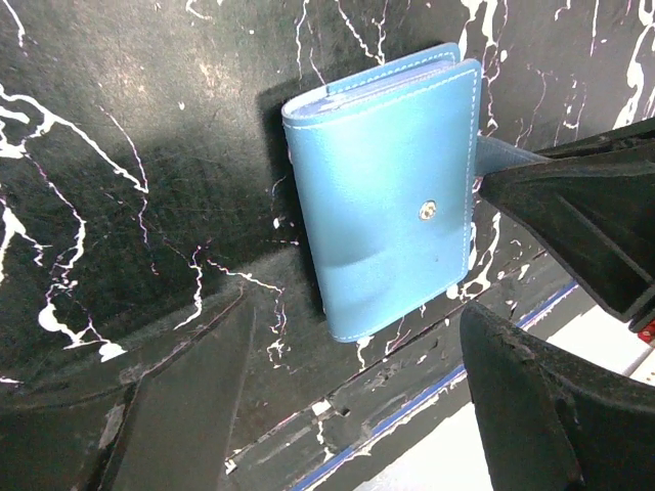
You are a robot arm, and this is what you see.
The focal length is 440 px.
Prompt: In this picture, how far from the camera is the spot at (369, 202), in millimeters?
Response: 155

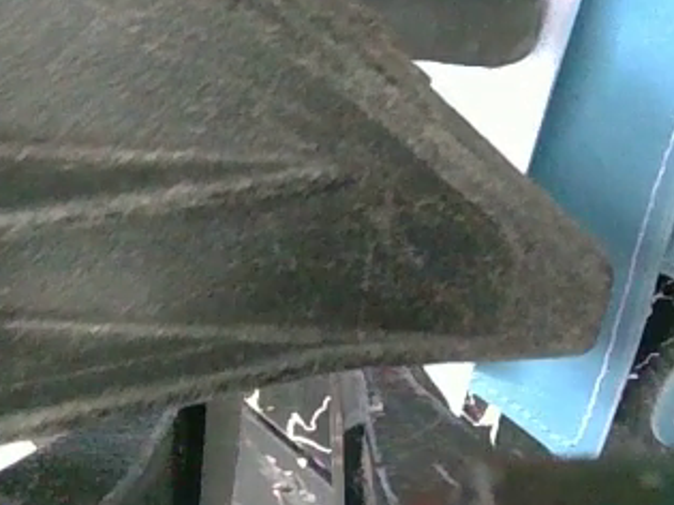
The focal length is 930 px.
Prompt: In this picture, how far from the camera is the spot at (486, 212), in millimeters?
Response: 87

